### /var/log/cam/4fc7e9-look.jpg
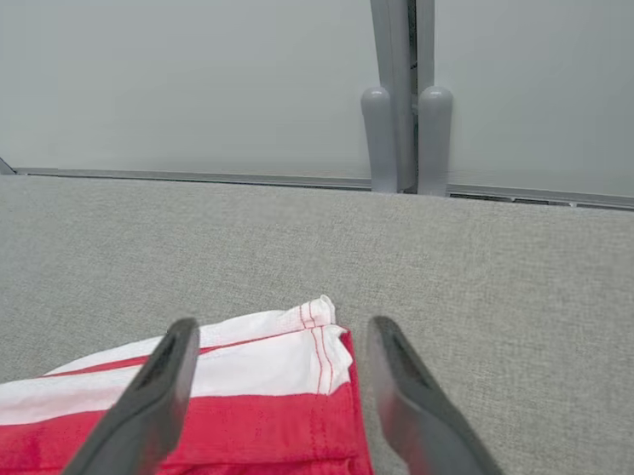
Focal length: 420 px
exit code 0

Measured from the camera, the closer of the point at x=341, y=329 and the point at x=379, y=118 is the point at x=341, y=329.
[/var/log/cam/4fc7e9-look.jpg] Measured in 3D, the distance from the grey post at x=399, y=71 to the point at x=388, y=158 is 12.2 cm.
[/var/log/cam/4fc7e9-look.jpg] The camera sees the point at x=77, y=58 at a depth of 67.3 cm.
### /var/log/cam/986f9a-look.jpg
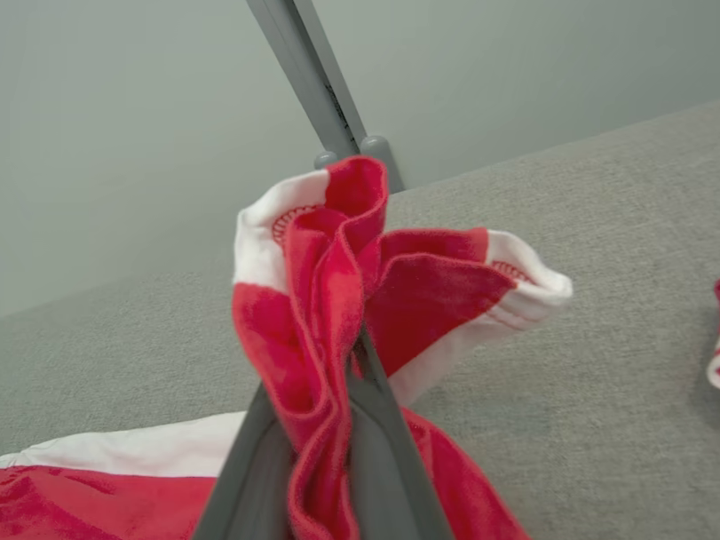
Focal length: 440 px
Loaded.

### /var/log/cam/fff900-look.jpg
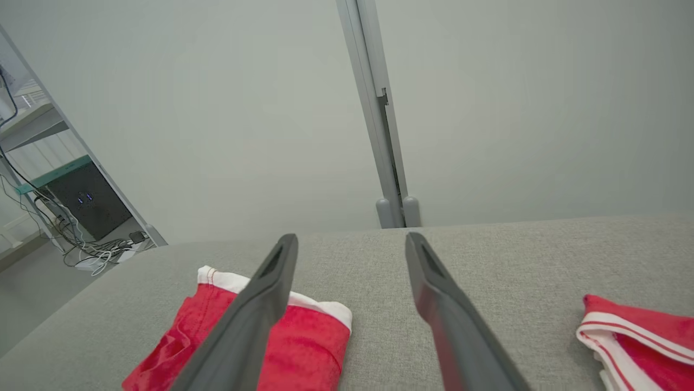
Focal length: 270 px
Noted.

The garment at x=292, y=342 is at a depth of 21.0 cm.
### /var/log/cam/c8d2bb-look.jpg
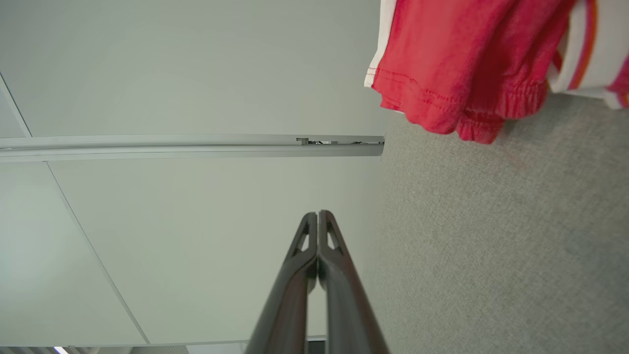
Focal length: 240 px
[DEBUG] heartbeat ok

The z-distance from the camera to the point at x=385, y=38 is 20.2 cm.
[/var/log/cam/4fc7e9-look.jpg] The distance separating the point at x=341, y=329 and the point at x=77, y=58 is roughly 70.0 cm.
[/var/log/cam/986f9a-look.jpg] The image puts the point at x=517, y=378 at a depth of 18.7 cm.
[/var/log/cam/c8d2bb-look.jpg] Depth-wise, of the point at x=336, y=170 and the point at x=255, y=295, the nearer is the point at x=336, y=170.
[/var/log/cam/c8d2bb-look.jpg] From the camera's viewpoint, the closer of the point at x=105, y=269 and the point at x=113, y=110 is the point at x=113, y=110.
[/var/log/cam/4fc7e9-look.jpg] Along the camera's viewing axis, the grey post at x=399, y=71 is 54.3 cm out.
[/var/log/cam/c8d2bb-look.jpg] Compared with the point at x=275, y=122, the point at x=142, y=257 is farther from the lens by 18.1 cm.
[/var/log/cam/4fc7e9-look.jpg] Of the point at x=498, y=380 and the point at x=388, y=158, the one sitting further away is the point at x=388, y=158.
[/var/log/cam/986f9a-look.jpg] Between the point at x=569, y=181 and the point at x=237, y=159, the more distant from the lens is the point at x=237, y=159.
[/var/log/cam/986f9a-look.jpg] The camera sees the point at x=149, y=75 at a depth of 55.1 cm.
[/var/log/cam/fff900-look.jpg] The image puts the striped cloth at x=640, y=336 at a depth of 15.3 cm.
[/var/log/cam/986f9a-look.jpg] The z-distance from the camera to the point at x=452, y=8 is 49.8 cm.
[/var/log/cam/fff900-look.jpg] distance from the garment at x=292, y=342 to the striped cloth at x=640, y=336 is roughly 23.1 cm
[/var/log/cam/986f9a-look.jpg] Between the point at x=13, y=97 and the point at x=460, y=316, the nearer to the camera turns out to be the point at x=460, y=316.
